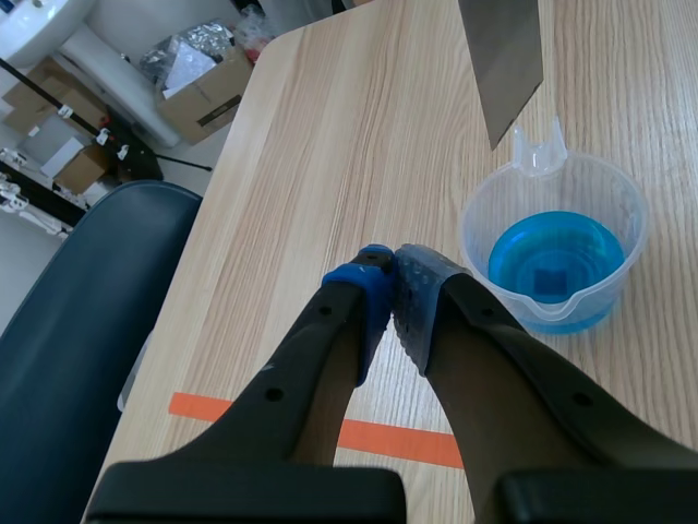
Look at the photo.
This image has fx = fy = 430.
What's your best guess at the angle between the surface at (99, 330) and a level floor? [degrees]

approximately 69 degrees

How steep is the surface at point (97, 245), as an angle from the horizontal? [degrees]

approximately 46 degrees

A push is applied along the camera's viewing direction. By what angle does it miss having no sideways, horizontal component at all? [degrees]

approximately 39 degrees

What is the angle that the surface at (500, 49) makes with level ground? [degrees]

approximately 87 degrees

